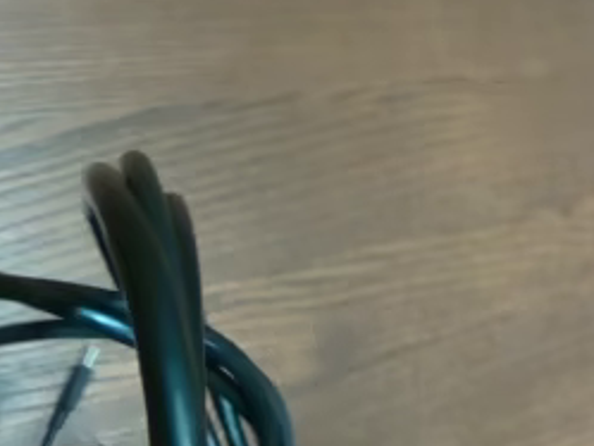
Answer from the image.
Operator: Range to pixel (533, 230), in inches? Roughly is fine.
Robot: About 26 inches.
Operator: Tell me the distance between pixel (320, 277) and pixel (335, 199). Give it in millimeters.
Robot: About 59 millimeters.
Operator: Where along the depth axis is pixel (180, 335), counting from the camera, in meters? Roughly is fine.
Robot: About 0.08 meters.
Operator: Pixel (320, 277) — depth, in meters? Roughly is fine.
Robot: About 0.53 meters.
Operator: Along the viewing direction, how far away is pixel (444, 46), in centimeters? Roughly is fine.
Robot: About 65 centimeters.
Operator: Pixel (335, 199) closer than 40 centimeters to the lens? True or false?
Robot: False.
